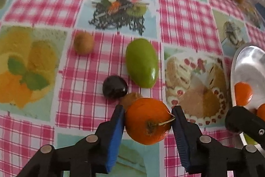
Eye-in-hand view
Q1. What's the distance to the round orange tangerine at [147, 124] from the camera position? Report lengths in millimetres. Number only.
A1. 105

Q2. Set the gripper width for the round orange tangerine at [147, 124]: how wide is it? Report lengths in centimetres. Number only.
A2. 3.5

